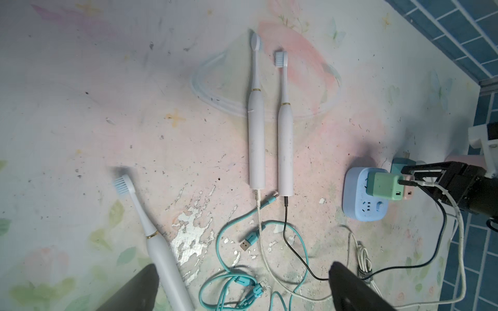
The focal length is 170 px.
Query: how much further does the gripper need to advance to be level with the white electric toothbrush at [161, 256]
[1] 17 centimetres [2] 9 centimetres [3] 4 centimetres
Result: [2] 9 centimetres
Query: Does reaching the white electric toothbrush at [161, 256] mean moving the hand left or right?
[1] right [2] left
Result: [2] left
